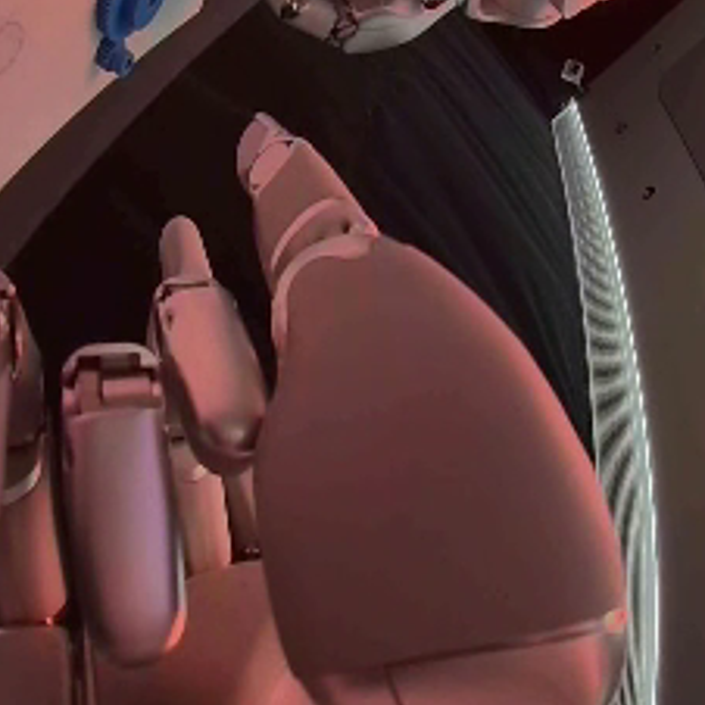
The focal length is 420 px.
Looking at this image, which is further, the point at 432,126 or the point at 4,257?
the point at 432,126

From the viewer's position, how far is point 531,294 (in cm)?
158.7

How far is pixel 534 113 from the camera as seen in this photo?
2.57m

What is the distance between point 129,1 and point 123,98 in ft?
0.48

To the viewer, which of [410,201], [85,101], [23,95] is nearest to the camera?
[23,95]

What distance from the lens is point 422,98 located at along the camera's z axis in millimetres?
1362

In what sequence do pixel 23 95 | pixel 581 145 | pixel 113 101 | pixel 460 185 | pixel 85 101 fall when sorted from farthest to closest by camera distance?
pixel 581 145
pixel 460 185
pixel 113 101
pixel 85 101
pixel 23 95

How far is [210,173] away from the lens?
63.2cm

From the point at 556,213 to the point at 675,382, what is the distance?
1.01 m

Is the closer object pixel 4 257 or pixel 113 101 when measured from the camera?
pixel 4 257

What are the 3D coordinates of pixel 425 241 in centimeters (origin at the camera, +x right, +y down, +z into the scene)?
(19.8, -23.4, 110.1)

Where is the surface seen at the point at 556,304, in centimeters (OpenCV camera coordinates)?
(92.5, -16.1, 178.4)

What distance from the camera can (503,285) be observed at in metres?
1.41

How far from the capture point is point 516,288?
4.888ft

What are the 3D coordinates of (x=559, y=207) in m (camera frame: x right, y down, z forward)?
(1.259, -0.670, 2.312)

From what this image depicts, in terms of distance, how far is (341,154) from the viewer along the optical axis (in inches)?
36.52

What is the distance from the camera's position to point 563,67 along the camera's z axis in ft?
8.04

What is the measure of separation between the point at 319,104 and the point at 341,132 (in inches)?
3.01

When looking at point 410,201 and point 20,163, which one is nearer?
point 20,163

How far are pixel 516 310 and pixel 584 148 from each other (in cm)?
173.4

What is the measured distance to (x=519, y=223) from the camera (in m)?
1.69

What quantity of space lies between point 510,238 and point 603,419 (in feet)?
2.69

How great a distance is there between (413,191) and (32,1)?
1078 mm
